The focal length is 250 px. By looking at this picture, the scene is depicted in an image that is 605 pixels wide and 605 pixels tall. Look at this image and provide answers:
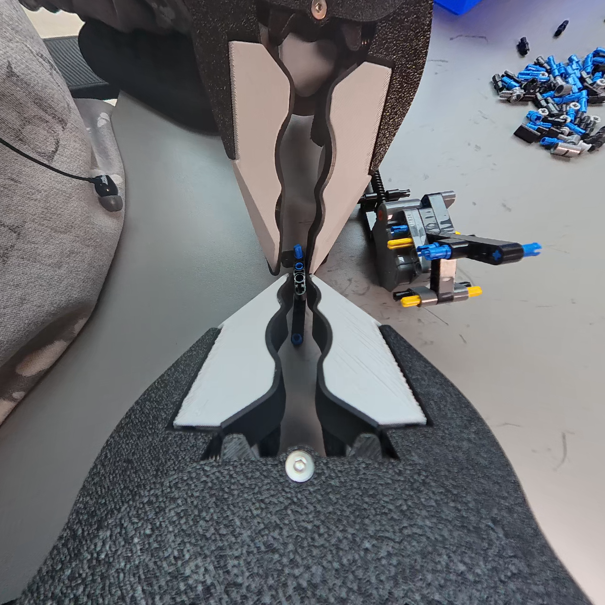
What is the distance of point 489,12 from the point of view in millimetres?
246

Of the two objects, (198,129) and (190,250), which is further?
(198,129)

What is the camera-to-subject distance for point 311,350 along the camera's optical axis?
15.8cm

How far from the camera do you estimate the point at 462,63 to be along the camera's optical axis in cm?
22.7

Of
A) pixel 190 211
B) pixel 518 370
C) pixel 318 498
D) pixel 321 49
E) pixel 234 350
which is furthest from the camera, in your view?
pixel 190 211

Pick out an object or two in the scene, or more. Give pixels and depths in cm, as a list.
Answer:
- thin black beam (298,314): 15.2 cm
- blue bin (458,5): 23.5 cm
- model (435,249): 10.7 cm

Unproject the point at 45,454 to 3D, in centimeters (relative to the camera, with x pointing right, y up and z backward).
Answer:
(-14.3, -8.5, -14.2)

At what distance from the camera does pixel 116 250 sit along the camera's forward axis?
6.95 inches

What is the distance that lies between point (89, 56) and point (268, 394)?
319 millimetres

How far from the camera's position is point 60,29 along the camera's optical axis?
12.20 inches

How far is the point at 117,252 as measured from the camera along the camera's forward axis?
0.176 meters

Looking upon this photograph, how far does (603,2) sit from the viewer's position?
0.819 ft

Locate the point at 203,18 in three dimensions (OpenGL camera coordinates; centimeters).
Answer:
(-3.7, 10.6, -9.4)

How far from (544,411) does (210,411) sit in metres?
0.188

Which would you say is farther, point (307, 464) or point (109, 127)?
point (109, 127)

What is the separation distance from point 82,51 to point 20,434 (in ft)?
0.973

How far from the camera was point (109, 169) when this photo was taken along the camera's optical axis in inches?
7.27

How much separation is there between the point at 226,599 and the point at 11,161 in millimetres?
205
